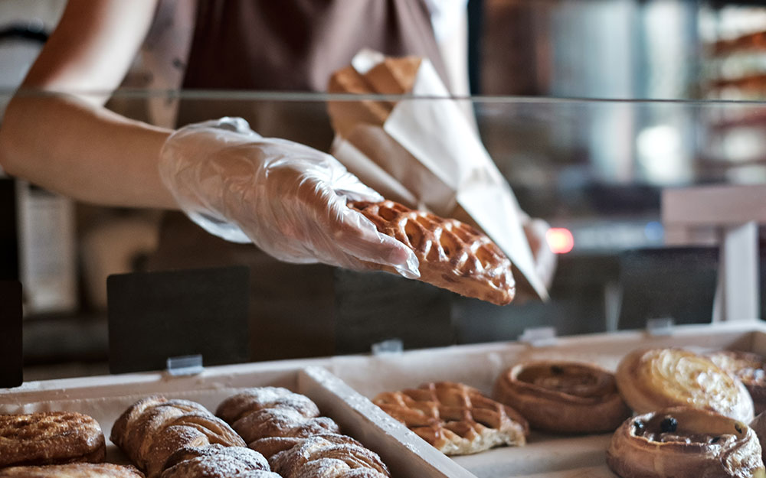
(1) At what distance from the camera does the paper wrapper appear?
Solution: approximately 84 cm
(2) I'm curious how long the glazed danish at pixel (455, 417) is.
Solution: approximately 12 cm
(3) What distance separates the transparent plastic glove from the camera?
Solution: approximately 72 cm
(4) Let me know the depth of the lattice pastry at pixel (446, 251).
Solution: approximately 72 cm
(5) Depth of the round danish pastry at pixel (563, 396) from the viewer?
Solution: approximately 82 cm
